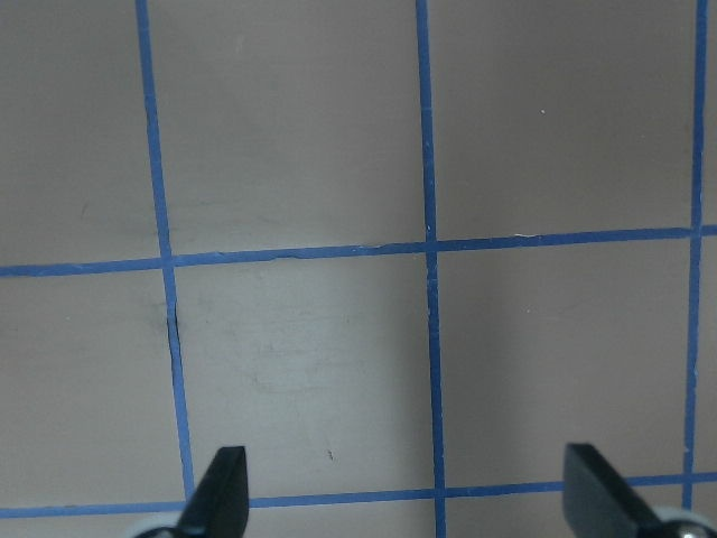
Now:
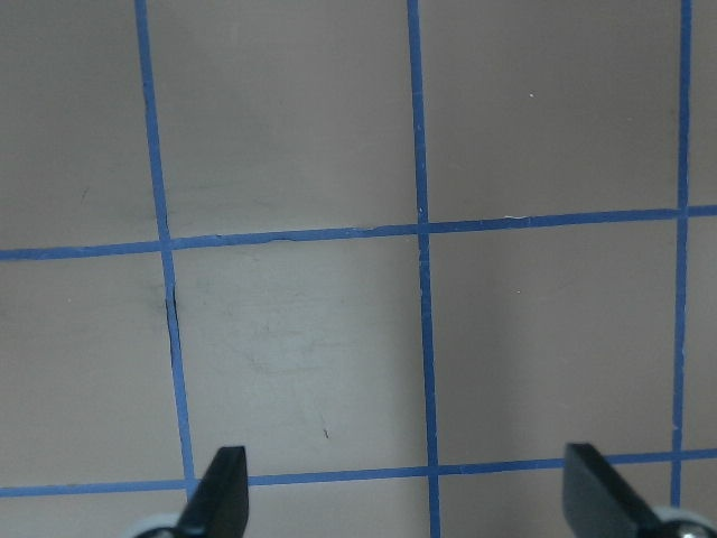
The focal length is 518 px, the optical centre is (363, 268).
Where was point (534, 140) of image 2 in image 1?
[545, 157]
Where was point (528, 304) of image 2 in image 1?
[537, 324]
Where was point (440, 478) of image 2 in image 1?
[447, 500]
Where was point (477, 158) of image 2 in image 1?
[487, 175]
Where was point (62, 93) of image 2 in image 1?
[61, 106]
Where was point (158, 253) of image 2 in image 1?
[159, 271]
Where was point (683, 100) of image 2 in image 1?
[698, 117]
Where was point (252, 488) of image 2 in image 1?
[254, 508]
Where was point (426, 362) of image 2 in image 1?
[433, 383]
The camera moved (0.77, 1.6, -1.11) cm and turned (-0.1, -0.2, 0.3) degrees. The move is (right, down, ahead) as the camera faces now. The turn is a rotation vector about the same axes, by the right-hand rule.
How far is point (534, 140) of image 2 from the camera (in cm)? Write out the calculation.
In image 1: (545, 157)
Lens distortion: small
Without the rotation = (545, 157) rotated by (0.1, 0.2, -0.3) degrees = (547, 155)
Parallax in y = 155 - 140 = 15 px
Pixels from centre = 155 - 268 = -113 px
Depth = (focal length · move down - pixels from centre · move ahead) / parallax = (518 · 1.6 - (-113) · (-1.11)) / 15 = (828.8 - 125.43) / 15 = 703.37 / 15 = 46.9 cm
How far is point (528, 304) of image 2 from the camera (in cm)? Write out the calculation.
In image 1: (537, 324)
Lens distortion: small
Without the rotation = (537, 324) rotated by (0.1, 0.2, -0.3) degrees = (539, 322)
Parallax in y = 322 - 304 = 18 px
Pixels from centre = 322 - 268 = 54 px
Depth = (focal length · move down - pixels from centre · move ahead) / parallax = (518 · 1.6 - 54 · (-1.11)) / 18 = (828.8 - (-59.94)) / 18 = 888.74 / 18 = 49.4 cm
